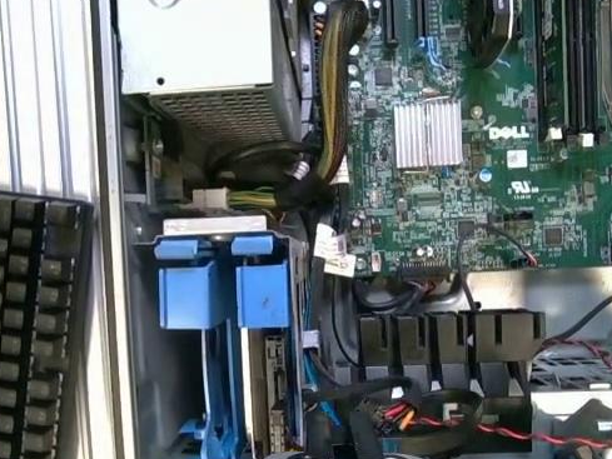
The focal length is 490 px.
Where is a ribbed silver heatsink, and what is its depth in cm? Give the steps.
Pixel: (428, 126)
Edge pixels: (426, 101), (429, 167)
Size in the image = √((429 - 426)² + (167 - 101)²) = 66 px
Actual size ≈ 4.5 cm
Depth = focal length × actual size / size in the image = 490 × 4.5 / 66 = 33.4 cm
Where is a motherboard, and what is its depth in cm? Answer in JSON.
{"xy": [525, 103], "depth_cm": 33.2}
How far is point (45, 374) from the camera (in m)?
0.36
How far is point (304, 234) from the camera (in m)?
0.34
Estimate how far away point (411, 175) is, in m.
0.34
